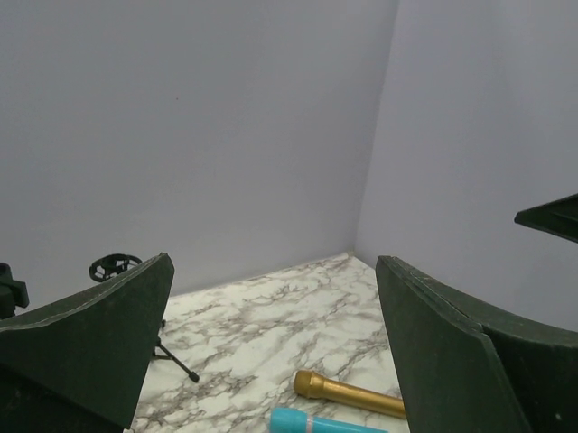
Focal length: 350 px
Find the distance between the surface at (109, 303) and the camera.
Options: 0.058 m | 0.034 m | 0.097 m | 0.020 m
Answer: 0.097 m
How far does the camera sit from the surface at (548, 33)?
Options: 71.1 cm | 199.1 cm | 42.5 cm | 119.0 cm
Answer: 71.1 cm
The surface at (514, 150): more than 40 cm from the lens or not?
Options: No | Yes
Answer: Yes
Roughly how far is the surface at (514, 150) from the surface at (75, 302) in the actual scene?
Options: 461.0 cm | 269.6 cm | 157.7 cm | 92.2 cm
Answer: 92.2 cm
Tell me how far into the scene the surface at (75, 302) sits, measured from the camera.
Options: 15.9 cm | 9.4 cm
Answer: 9.4 cm
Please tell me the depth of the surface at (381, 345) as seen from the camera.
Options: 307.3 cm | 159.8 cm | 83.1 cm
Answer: 83.1 cm
